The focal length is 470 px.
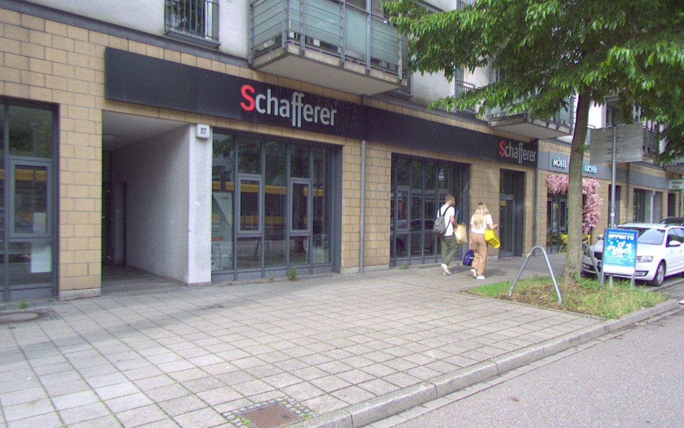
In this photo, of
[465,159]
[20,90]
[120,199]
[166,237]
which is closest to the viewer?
[20,90]

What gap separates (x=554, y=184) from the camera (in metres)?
17.8

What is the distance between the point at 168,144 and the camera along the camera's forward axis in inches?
376

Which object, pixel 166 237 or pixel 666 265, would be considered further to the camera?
pixel 666 265

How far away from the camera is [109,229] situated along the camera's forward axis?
12648 mm

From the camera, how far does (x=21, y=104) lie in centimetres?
725

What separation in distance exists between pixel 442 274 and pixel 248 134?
5438mm

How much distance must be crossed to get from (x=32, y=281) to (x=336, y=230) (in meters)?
6.27

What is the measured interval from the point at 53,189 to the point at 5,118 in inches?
89.8

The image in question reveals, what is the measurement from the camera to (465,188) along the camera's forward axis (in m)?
14.8

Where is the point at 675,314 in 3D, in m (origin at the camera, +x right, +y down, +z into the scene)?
(5.57, 1.63, 7.84)

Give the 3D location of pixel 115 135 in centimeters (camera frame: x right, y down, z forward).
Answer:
(-494, -165, 1021)

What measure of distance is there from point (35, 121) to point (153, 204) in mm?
2614

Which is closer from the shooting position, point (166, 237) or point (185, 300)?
point (185, 300)

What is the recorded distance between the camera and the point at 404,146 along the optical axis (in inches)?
490

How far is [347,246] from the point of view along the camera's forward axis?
441 inches

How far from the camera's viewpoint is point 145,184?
1054cm

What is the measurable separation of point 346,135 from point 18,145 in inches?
310

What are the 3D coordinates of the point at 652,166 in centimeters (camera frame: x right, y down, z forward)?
(1683, -246, 2554)

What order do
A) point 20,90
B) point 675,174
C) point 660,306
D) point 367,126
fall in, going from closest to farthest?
1. point 20,90
2. point 660,306
3. point 367,126
4. point 675,174

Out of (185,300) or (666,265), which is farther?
(666,265)

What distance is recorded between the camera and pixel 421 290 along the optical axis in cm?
892

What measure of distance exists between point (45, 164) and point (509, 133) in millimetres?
13560
